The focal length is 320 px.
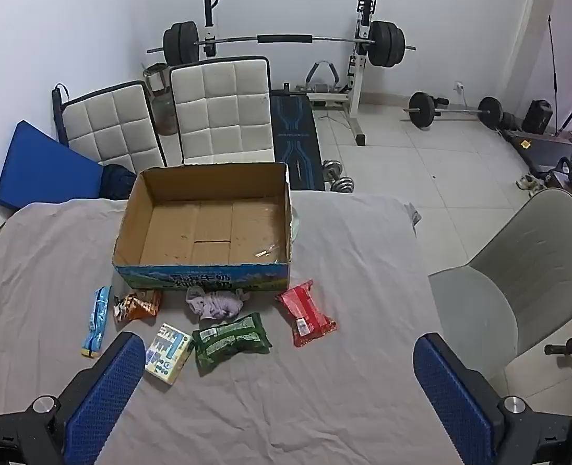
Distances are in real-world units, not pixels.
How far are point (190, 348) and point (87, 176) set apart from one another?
0.88 m

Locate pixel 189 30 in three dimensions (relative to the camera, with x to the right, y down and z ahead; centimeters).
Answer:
(-56.9, -121.6, 156.3)

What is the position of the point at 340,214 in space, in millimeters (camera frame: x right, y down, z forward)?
(128, -43, 739)

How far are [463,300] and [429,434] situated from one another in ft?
1.90

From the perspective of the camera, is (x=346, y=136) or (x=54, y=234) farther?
(x=346, y=136)

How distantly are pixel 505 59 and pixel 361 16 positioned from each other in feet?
4.84

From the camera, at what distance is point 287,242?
1.937 ft

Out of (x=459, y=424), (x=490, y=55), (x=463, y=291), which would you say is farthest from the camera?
(x=490, y=55)

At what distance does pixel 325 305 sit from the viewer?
1.967 feet

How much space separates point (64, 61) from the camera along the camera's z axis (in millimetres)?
935

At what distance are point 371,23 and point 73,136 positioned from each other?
178.3 centimetres

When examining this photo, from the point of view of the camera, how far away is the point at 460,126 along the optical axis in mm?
2338

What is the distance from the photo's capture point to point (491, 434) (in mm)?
60

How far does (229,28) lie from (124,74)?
75.8 cm

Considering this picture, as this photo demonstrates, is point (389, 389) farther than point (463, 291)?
No

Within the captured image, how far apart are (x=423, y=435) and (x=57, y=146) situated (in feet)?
4.33

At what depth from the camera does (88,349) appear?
1.658 ft

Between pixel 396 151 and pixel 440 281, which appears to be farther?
pixel 396 151

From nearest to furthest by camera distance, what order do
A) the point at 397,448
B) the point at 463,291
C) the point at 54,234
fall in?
the point at 397,448
the point at 54,234
the point at 463,291

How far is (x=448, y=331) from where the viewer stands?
2.733ft

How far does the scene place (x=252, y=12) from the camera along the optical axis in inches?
67.56

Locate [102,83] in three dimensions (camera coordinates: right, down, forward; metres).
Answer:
(-0.927, -0.769, 1.291)

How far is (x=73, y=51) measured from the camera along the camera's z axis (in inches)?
38.56
